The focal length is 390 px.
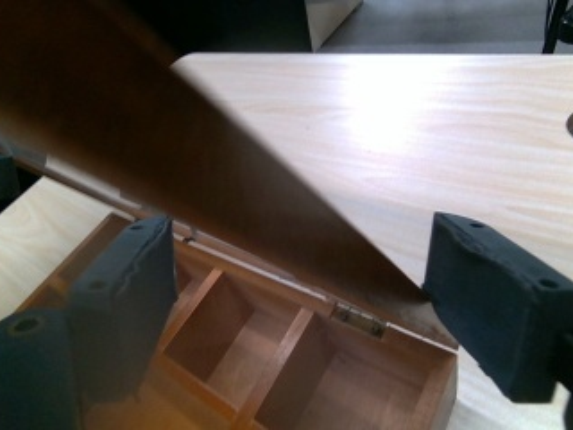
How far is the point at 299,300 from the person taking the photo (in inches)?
8.15

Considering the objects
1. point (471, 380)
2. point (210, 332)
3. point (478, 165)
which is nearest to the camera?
point (471, 380)

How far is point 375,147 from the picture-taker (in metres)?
0.33

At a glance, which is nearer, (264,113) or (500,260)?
(500,260)

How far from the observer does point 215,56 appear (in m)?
0.58

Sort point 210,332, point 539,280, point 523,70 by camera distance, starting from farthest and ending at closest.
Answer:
point 523,70
point 210,332
point 539,280

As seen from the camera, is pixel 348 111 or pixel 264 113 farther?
pixel 264 113

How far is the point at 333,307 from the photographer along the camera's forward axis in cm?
19.8

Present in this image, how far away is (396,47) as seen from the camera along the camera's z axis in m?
1.61

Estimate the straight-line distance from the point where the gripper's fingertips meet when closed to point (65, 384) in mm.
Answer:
73

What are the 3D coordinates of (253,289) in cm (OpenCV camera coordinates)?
(-2.0, 4.4, 23.0)

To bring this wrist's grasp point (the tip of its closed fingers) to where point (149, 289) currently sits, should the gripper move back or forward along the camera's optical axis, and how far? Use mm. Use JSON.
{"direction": "back", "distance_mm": 35}

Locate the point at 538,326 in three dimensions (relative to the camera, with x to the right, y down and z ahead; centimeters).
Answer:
(4.4, 1.9, 7.0)

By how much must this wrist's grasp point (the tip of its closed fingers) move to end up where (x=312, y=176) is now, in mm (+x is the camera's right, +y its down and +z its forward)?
(19, -39, 221)

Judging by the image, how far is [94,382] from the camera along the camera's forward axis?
0.07 meters

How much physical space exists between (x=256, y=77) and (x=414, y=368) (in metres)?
0.40

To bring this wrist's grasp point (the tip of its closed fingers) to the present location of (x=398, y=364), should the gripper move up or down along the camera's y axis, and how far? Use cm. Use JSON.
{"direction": "down", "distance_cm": 6.7}

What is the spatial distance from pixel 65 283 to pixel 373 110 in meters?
0.30

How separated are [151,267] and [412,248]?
0.692ft

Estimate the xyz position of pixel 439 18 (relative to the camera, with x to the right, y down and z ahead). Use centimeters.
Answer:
(63.4, -81.6, 164.2)

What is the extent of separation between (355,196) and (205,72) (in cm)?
35.5

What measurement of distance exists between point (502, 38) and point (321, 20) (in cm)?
73.4

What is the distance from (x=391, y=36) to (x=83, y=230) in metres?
1.64

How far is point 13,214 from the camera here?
46.0 cm

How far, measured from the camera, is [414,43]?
1576 mm

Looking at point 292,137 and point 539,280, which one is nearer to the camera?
point 539,280

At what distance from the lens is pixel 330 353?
0.22 metres
